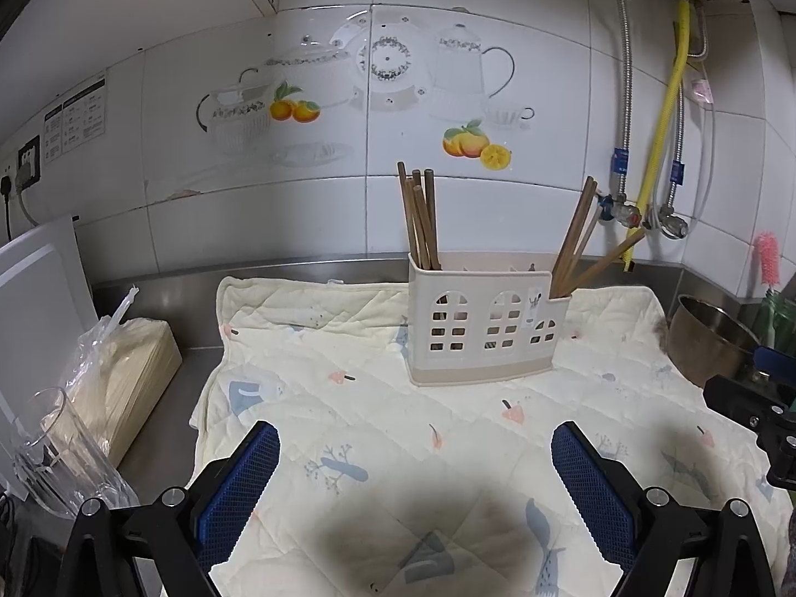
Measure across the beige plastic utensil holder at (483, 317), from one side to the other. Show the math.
True size: about 15.3 cm
Edge pixels: (488, 380), (489, 252)
Apparent size = sqrt((489 - 488)^2 + (380 - 252)^2) = 128 px
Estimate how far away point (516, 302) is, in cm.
35.3
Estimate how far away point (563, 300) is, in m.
0.370
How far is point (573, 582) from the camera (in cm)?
18.3
